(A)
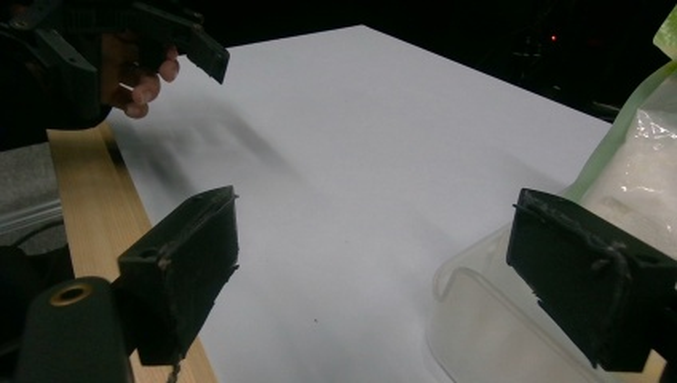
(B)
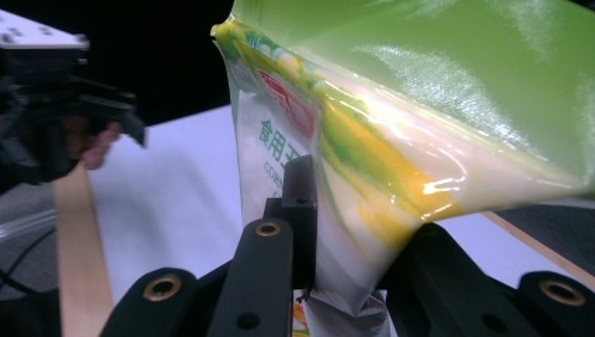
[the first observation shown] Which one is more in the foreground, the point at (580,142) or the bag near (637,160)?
The bag near (637,160) is the nearer one.

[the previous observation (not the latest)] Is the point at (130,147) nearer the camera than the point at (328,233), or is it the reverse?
The point at (328,233) is closer to the camera.

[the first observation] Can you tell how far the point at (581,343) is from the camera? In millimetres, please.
I'd estimate 72 millimetres.

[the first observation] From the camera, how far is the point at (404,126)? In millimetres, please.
Close to 401 millimetres.

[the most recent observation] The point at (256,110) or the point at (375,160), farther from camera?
The point at (256,110), by depth.

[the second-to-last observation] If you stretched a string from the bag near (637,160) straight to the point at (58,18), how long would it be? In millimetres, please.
Estimated: 344 millimetres.

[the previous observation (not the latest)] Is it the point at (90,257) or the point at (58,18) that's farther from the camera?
I think the point at (90,257).

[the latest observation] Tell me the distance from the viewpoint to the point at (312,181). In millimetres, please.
Depth: 92 millimetres.

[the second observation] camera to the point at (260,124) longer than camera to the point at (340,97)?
Yes

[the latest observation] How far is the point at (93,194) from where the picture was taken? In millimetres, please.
Somewhere near 517 millimetres.

